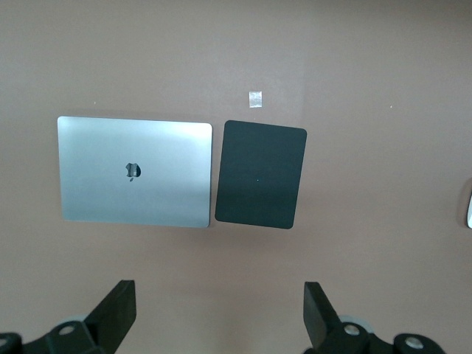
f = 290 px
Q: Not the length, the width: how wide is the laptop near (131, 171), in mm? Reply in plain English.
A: To fit around the laptop near (131, 171), the fingers should spread 210 mm.
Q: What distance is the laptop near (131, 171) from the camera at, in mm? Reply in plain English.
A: From where the picture was taken, the laptop near (131, 171) is about 565 mm away.
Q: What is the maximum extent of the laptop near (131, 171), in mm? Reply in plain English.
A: From one end to the other, the laptop near (131, 171) is roughly 303 mm.
